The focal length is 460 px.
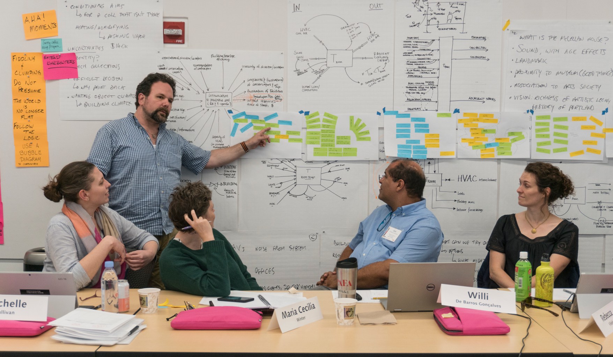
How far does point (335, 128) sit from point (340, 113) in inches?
4.9

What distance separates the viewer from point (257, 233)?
3.59 meters

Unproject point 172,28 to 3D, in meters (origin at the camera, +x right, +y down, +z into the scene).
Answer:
(-1.00, -1.13, 3.45)

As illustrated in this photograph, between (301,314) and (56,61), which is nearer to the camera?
(301,314)

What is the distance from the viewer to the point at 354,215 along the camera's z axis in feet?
11.8

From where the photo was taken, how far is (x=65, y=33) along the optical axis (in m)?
3.40

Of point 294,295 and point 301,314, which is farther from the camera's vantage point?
point 294,295

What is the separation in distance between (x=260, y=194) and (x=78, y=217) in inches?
54.4

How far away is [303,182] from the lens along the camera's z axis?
359cm

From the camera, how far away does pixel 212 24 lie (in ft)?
11.4

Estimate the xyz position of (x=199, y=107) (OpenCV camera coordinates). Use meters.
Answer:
(-0.81, -0.54, 3.51)

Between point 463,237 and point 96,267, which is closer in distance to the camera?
point 96,267

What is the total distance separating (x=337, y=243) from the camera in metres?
3.62

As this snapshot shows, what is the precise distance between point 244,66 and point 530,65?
87.3 inches

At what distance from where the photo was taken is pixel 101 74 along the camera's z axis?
3430 mm

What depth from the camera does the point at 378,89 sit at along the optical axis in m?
3.56

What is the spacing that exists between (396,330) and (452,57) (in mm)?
2435

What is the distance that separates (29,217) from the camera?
3.49 metres

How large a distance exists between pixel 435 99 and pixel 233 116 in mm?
1567

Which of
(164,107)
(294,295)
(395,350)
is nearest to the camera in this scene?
(395,350)

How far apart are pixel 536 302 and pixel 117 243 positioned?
7.08ft

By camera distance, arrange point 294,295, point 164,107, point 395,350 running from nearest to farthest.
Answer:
point 395,350 → point 294,295 → point 164,107

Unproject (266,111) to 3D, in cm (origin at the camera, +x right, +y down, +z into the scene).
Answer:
(-30, -52, 354)
